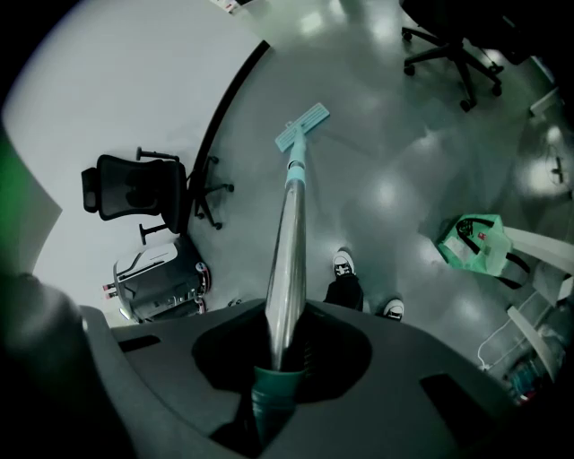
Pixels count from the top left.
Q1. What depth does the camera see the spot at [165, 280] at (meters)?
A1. 1.136 meters

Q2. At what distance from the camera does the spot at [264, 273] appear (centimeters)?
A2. 103.0 centimeters

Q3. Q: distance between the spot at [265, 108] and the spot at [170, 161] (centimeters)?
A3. 80.4 centimeters

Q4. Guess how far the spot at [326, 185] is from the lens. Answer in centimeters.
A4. 69.7 centimeters

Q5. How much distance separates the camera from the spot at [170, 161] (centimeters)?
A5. 75.1 centimeters

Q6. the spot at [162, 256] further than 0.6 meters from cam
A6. yes

